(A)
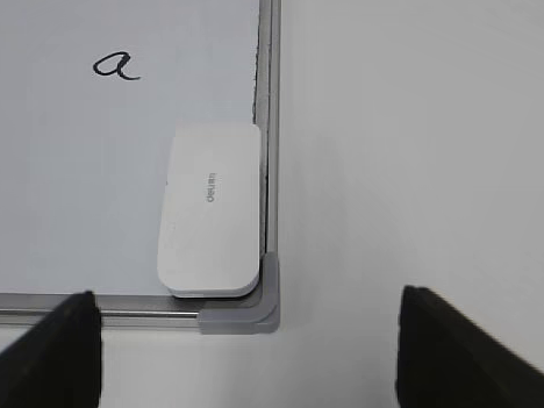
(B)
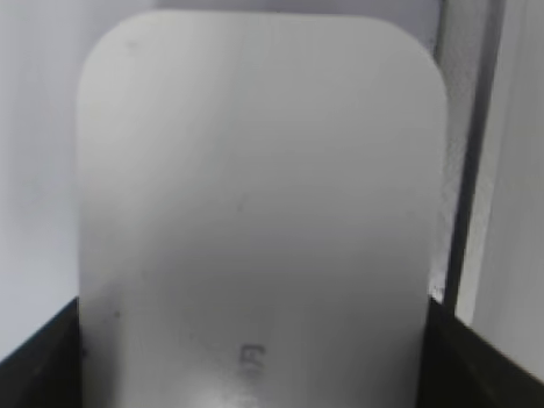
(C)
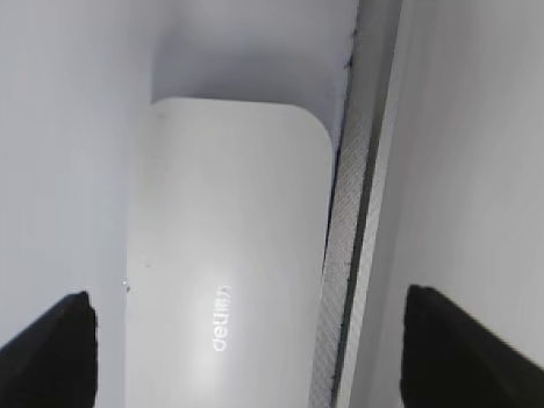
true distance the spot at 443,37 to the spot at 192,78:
3.3 inches
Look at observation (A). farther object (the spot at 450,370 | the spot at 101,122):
the spot at 101,122
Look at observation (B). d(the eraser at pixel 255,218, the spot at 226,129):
0.6 inches
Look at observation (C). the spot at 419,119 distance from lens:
7.8 inches
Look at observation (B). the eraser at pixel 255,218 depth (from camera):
3.8 inches
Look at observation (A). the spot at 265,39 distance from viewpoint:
19.2 inches
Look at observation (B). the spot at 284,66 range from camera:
3.7 inches
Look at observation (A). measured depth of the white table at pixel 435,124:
17.1 inches
